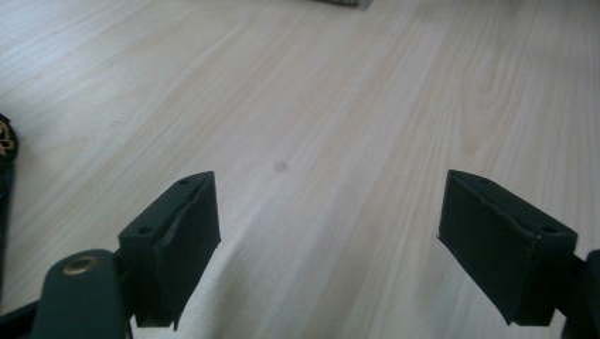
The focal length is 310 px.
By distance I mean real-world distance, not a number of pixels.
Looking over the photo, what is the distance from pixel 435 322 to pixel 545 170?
0.374 feet

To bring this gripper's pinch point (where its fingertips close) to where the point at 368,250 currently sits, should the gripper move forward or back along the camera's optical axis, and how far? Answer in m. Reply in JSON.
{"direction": "forward", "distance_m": 0.021}

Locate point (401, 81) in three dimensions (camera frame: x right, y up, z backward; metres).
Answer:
(0.064, 0.056, -0.194)

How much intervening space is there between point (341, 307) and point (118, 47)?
0.621 ft

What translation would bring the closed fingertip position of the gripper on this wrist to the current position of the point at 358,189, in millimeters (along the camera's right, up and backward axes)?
(19, -2, -37)

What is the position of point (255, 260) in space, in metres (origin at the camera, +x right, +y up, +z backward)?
(-0.019, -0.038, -0.128)

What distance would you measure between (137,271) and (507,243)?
82 millimetres

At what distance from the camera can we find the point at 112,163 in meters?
0.143

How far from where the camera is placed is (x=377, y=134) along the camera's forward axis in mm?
169

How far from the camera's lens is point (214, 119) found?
163mm

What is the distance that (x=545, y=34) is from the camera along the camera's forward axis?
0.245 m

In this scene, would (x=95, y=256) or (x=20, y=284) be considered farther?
(x=20, y=284)

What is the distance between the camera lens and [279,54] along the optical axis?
0.194 meters

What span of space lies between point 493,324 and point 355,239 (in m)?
0.064

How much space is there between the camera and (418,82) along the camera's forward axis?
19.6 centimetres

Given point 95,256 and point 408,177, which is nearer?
point 95,256

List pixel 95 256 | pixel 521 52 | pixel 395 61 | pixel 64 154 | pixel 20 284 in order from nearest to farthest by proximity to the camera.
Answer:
pixel 95 256, pixel 20 284, pixel 64 154, pixel 395 61, pixel 521 52

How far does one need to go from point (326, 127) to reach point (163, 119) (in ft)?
0.281

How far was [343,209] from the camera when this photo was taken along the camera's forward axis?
14.4 centimetres

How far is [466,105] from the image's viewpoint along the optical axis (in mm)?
190

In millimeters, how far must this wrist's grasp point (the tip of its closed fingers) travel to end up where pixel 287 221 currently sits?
33

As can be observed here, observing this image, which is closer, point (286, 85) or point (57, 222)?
point (57, 222)

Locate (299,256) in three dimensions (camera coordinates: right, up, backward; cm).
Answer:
(-0.1, -3.7, -13.0)

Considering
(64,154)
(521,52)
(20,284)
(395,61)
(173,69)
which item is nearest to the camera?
(20,284)

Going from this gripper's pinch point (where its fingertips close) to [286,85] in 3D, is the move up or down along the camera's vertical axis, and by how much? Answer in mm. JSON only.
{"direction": "up", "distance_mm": 57}

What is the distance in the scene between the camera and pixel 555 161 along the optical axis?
175 millimetres

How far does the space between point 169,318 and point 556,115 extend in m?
0.242
